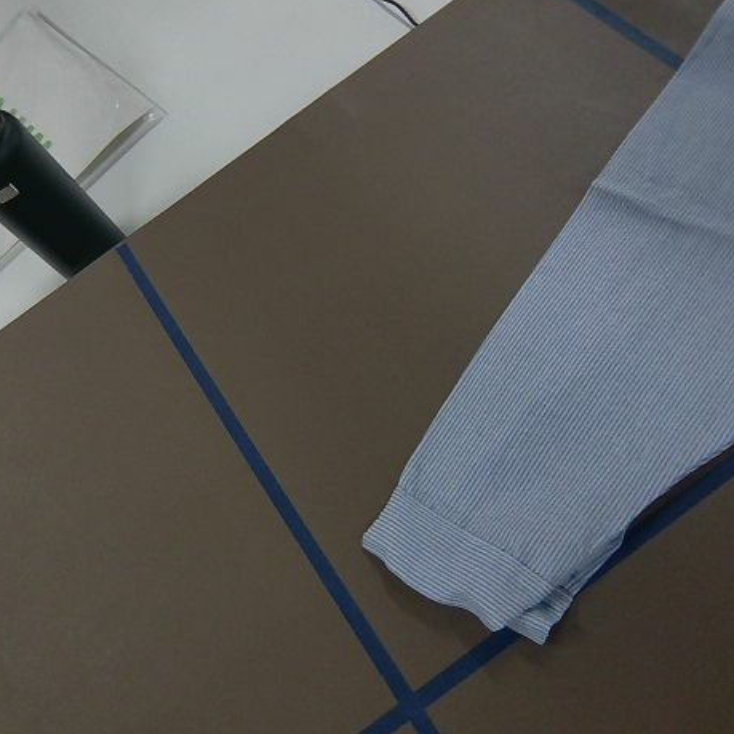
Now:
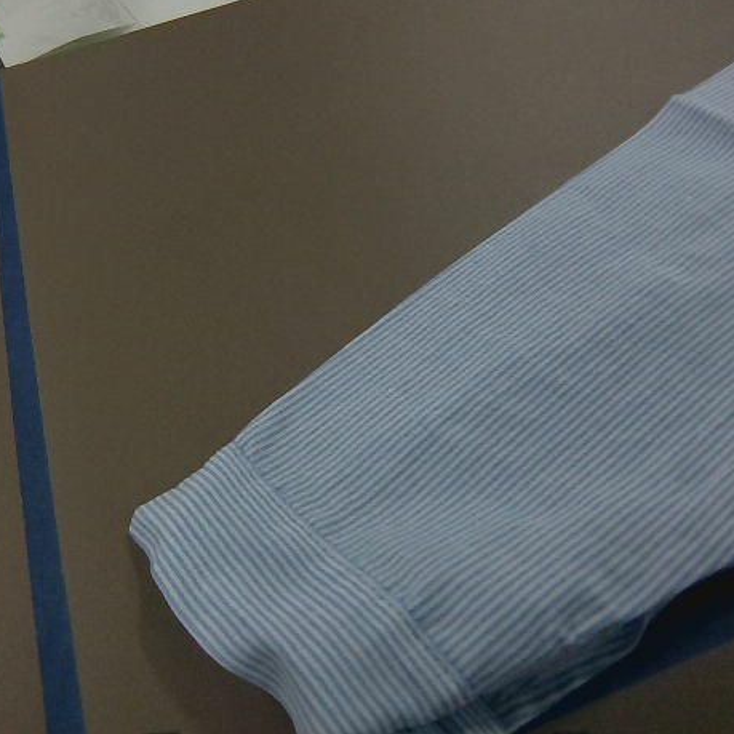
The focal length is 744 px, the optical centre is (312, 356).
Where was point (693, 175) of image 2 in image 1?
[612, 243]
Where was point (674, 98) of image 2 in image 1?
[592, 184]
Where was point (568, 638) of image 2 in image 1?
[589, 552]
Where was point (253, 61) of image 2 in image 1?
[303, 194]
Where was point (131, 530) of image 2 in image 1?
[365, 546]
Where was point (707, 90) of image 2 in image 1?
[612, 167]
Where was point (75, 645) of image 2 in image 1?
[361, 608]
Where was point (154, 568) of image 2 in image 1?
[388, 565]
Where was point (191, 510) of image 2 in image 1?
[393, 531]
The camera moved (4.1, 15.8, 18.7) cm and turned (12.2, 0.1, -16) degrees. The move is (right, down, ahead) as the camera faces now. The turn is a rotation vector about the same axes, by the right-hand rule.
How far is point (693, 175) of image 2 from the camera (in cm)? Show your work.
In image 1: (612, 243)
Lens distortion: small
Corrected for the turn = (612, 243) rotated by (-12.2, -0.1, 16) degrees = (609, 487)
Disparity in y = 487 − 175 = 312 px
Pixels from centre = 487 − 356 = 131 px
Depth = (focal length × move down − pixels from centre × move ahead) ÷ disparity = (744 × 15.8 − 131 × 18.7) ÷ 312 = (11755.2 − 2449.7) ÷ 312 = 9305.5 ÷ 312 = 29.8 cm
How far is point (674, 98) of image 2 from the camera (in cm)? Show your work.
In image 1: (592, 184)
Lens distortion: small
Corrected for the turn = (592, 184) rotated by (-12.2, -0.1, 16) degrees = (601, 425)
Disparity in y = 425 − 98 = 327 px
Pixels from centre = 425 − 356 = 69 px
Depth = (focal length × move down − pixels from centre × move ahead) ÷ disparity = (744 × 15.8 − 69 × 18.7) ÷ 327 = (11755.2 − 1290.3) ÷ 327 = 10464.9 ÷ 327 = 32.0 cm
